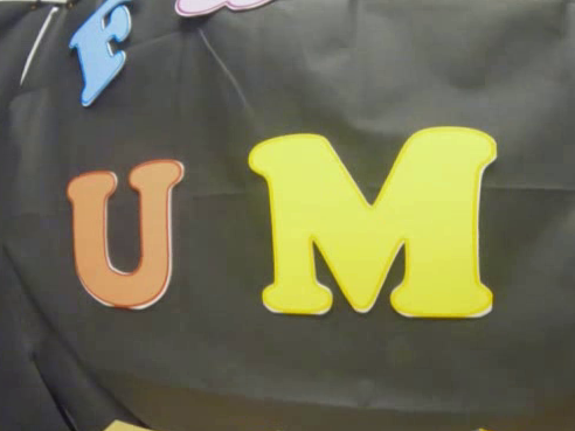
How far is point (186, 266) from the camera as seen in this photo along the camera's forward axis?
0.609 metres

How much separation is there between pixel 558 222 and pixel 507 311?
0.158 m

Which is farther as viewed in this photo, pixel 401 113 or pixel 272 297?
pixel 272 297

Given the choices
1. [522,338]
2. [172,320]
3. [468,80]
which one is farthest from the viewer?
[172,320]

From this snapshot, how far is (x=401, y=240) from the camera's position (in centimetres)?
48.3

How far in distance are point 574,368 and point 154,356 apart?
723 millimetres

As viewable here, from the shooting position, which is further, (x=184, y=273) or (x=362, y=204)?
(x=184, y=273)

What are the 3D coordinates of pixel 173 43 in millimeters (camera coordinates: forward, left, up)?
(635, 242, 385)

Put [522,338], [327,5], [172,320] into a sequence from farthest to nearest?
[172,320]
[327,5]
[522,338]

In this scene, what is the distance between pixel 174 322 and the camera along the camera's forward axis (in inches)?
24.31

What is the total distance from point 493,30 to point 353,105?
0.849ft

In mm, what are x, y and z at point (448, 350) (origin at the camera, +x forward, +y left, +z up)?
(459, -222, -214)

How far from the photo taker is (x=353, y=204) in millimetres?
506

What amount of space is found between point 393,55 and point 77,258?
2.371ft

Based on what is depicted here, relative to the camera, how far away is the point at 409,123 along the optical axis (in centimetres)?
48.3

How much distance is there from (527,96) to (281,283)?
18.76 inches

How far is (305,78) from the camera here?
0.539 meters

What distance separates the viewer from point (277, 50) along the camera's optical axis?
0.558 metres

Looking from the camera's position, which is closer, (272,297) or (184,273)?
(272,297)

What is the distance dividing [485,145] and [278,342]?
1.474 ft

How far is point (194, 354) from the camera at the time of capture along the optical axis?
607mm

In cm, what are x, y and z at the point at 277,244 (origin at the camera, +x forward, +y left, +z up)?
(55.0, 1.5, -4.8)

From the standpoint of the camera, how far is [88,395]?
73.8cm
